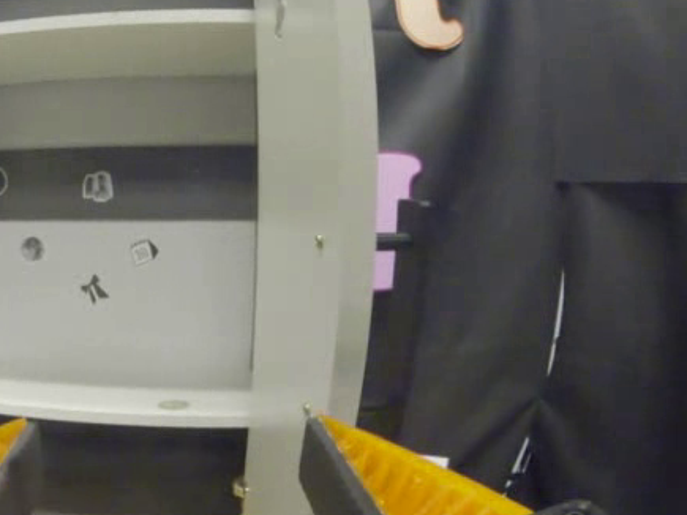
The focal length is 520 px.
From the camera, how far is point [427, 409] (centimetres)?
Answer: 44.2 centimetres
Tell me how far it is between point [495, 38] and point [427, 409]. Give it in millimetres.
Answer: 369 millimetres
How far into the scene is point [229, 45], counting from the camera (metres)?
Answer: 0.212 metres
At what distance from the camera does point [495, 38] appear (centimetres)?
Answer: 40.1 centimetres
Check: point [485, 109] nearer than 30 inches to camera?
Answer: Yep
